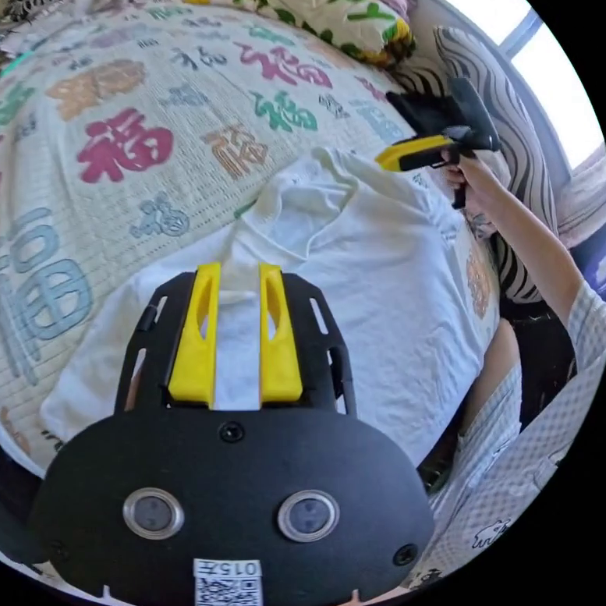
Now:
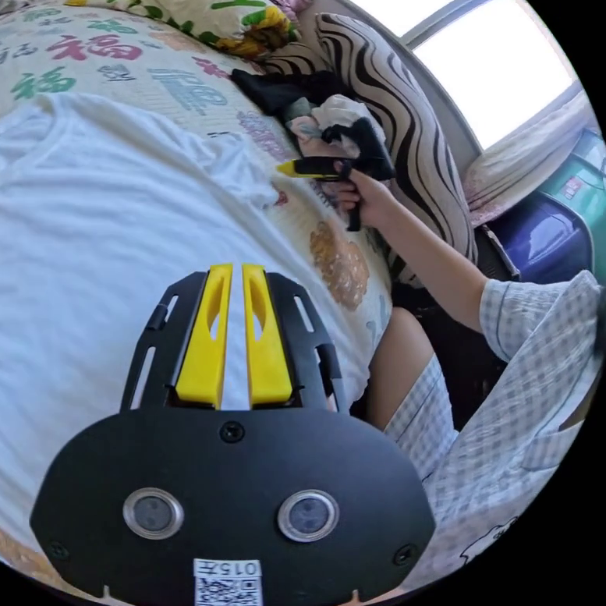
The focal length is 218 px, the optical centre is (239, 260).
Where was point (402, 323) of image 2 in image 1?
[504, 331]
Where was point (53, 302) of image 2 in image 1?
[380, 321]
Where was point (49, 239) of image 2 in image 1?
[372, 279]
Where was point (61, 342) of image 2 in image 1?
[383, 346]
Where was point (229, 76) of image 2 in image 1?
[387, 100]
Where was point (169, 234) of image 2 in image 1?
[419, 271]
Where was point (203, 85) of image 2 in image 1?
[384, 119]
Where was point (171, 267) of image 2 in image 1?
[422, 293]
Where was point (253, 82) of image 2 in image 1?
[410, 110]
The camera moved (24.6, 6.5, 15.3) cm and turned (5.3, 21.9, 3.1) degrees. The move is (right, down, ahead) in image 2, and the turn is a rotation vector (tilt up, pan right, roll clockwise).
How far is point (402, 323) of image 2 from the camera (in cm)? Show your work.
Same point in image 1: (504, 331)
Lens distortion: too large to triangulate
Depth ≈ 41.7 cm
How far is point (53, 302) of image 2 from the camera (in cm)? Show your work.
Same point in image 1: (380, 321)
Lens distortion: too large to triangulate
Depth ≈ 14.3 cm
